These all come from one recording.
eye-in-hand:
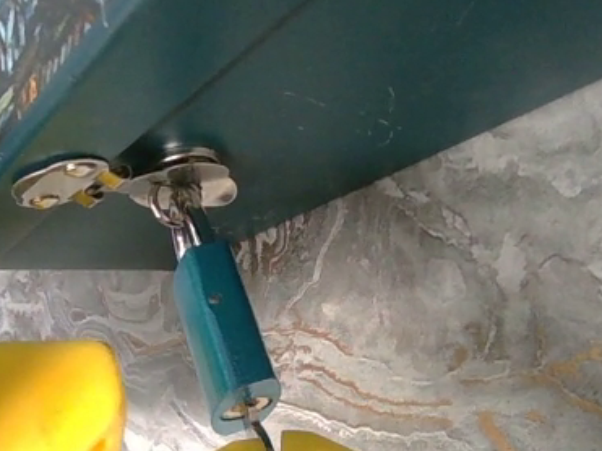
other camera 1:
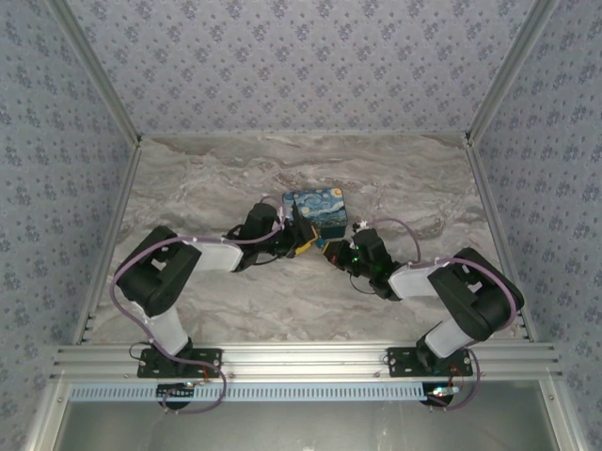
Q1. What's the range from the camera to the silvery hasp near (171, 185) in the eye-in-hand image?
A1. Approximately 4.2 inches

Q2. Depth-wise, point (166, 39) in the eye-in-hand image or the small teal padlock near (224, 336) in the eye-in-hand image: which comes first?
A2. Point (166, 39) in the eye-in-hand image

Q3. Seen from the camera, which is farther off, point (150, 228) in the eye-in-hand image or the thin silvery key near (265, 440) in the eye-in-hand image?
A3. Point (150, 228) in the eye-in-hand image

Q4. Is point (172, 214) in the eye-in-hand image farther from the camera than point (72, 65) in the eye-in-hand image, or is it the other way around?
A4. Point (172, 214) in the eye-in-hand image

